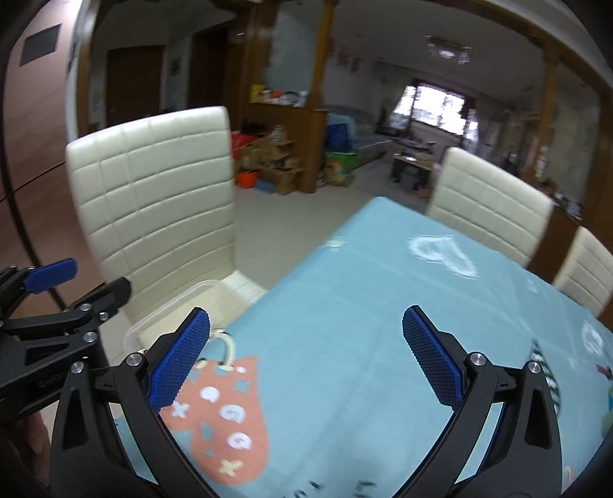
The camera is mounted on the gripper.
### Hey, which is nearer the camera, the spot at pixel (321, 82) or the spot at pixel (363, 305)?
A. the spot at pixel (321, 82) B. the spot at pixel (363, 305)
B.

### Compare the spot at pixel (291, 123) with the spot at pixel (361, 313): which one is closer to the camera?
A. the spot at pixel (361, 313) B. the spot at pixel (291, 123)
A.

### What's the range from the camera to the spot at pixel (219, 267)?
A. 111.0 centimeters B. 68.1 centimeters
B.

### Depth reading at the spot at pixel (444, 409)?
A. 35.1 centimeters B. 67.4 centimeters C. 18.3 centimeters
C.

### Roughly how far is the spot at pixel (363, 305) from the spot at pixel (321, 82) in the actual scene?
A. 225.3 centimeters B. 345.2 centimeters C. 810.2 centimeters D. 528.8 centimeters
A.

### Estimate how far from the lens the spot at pixel (228, 112) is.
A. 754.3 centimeters B. 229.4 centimeters C. 341.1 centimeters D. 507.2 centimeters
B.

### If I drew a straight line from the spot at pixel (228, 112) to the spot at pixel (361, 313), how long would it be?
A. 274.6 centimeters B. 551.6 centimeters
A.

### Compute the norm of the vector from the spot at pixel (444, 409) to the spot at pixel (219, 267).
A. 491.8 centimeters B. 251.6 centimeters C. 128.7 centimeters D. 65.9 centimeters
D.

